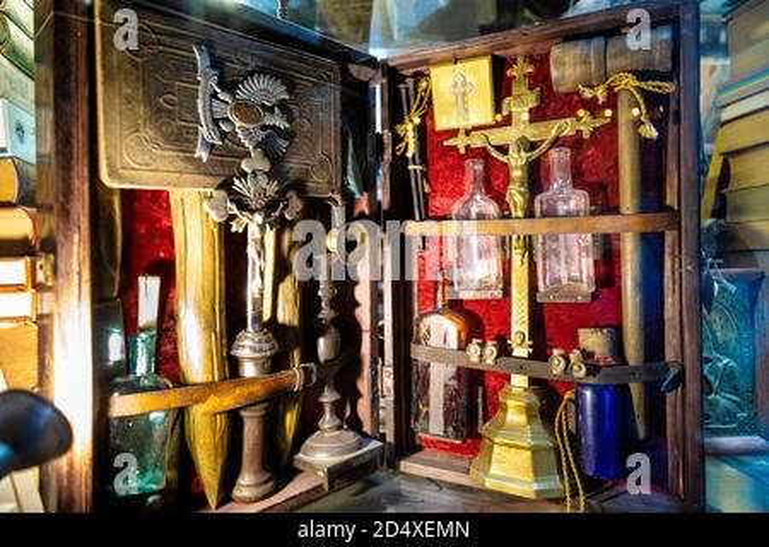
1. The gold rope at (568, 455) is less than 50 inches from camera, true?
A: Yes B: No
A
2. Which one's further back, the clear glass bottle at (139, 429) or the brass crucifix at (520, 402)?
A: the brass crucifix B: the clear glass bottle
A
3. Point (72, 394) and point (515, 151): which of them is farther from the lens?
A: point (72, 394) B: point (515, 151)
B
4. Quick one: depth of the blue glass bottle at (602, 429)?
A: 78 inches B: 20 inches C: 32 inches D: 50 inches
B
